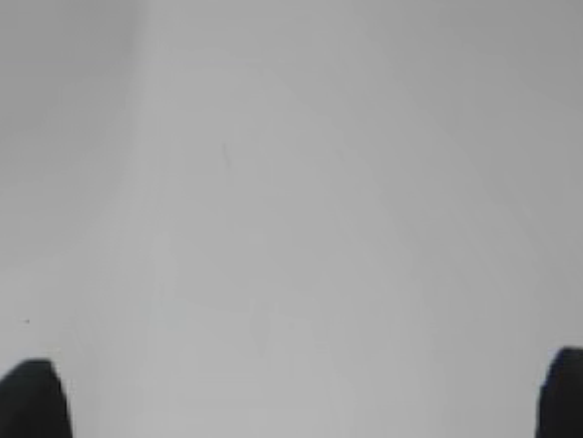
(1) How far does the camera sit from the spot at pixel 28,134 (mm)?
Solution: 431 mm, roughly.
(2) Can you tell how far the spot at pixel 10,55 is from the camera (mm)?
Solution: 459 mm, roughly.
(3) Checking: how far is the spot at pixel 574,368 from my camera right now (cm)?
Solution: Maybe 11.0 cm.
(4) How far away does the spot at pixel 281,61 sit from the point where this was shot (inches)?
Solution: Approximately 17.6 in.
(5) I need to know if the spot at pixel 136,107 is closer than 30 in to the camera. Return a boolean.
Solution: true
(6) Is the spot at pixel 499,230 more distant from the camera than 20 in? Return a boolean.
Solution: false
